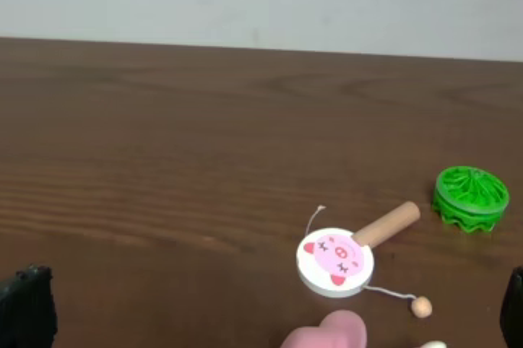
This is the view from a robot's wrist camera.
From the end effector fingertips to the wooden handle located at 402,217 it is 26 centimeters.
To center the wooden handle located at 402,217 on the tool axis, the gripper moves 9 centimeters right and 13 centimeters down.
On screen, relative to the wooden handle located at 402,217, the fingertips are lower.
